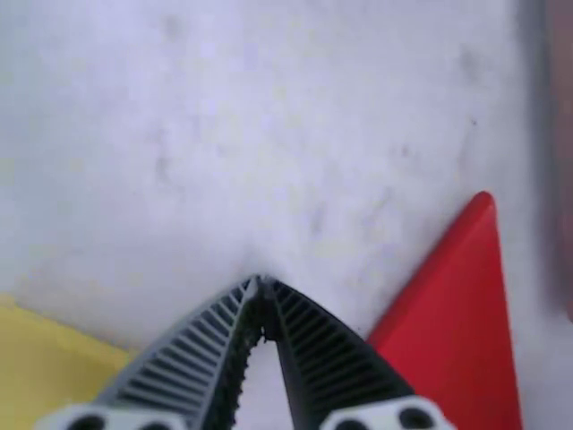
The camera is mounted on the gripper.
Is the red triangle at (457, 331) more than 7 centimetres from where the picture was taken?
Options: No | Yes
Yes
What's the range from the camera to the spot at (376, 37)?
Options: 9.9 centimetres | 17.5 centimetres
9.9 centimetres
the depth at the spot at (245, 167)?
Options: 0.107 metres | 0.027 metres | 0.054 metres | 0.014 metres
0.107 metres
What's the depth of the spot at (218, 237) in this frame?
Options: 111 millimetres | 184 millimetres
111 millimetres
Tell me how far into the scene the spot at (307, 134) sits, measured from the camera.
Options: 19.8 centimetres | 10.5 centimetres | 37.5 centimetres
10.5 centimetres
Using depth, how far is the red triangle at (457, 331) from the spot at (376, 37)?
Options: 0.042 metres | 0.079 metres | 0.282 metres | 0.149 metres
0.079 metres
